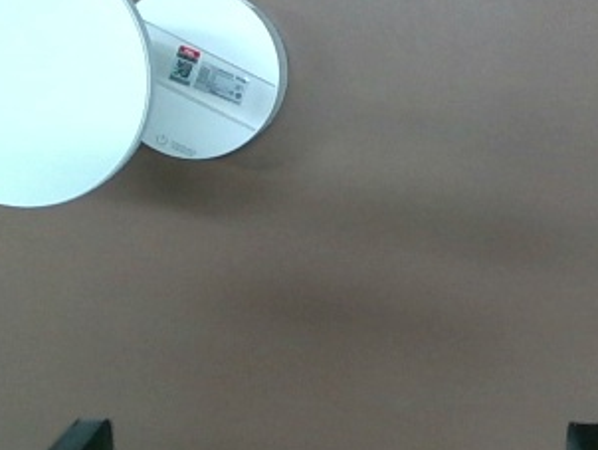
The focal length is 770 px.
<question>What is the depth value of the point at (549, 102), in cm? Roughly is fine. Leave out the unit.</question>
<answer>52</answer>
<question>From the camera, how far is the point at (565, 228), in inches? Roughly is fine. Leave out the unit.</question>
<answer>21</answer>
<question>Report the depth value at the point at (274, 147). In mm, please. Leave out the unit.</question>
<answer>554</answer>
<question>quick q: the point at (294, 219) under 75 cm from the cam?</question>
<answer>Yes.</answer>
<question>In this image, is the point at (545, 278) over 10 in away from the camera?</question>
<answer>Yes.</answer>
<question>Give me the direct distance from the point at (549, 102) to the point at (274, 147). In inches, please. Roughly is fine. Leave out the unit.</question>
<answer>8</answer>
